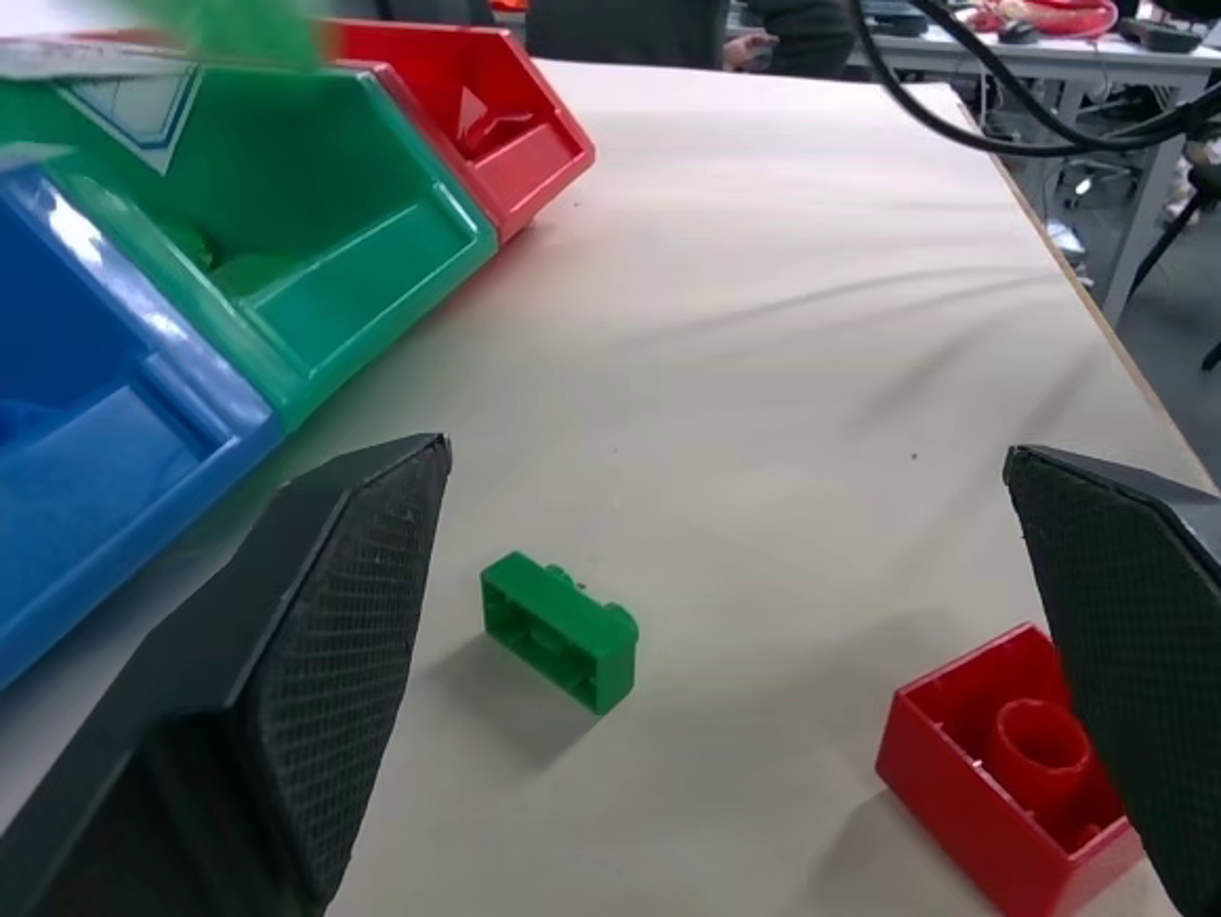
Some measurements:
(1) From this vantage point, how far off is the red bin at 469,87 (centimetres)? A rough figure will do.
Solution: ~37 centimetres.
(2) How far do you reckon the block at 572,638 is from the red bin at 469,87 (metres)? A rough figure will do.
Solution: ~0.30 metres.
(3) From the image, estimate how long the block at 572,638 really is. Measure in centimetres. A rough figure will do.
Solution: ~3 centimetres.
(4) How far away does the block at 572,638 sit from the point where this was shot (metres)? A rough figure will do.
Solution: ~0.15 metres.
